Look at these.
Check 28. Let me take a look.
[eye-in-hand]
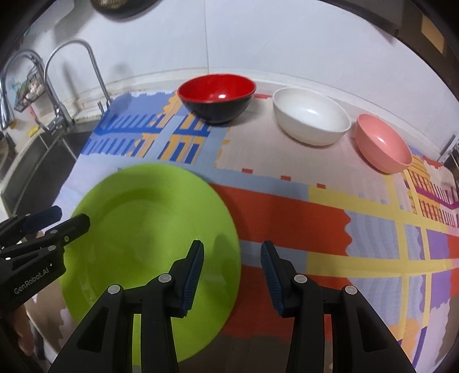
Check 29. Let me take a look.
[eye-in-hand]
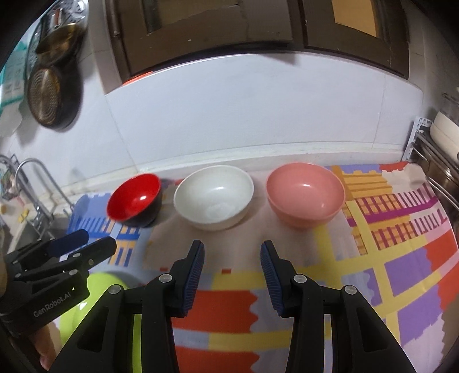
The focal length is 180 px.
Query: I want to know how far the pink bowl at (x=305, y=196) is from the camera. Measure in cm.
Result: 28.5
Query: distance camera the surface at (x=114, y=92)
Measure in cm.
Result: 23.8
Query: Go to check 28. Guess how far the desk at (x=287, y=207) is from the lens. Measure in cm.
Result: 19.1
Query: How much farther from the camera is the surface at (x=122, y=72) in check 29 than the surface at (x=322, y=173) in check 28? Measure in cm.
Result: 3.9
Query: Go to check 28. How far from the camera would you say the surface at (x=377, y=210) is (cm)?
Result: 18.6
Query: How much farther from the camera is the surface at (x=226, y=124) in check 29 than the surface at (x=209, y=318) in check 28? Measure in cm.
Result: 19.3
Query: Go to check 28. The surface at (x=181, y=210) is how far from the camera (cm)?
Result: 17.4
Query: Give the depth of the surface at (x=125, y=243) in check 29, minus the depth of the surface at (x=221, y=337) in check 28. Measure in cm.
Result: 16.1
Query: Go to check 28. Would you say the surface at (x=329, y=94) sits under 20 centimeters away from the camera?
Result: no
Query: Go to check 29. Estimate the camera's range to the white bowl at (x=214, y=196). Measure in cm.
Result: 32.6
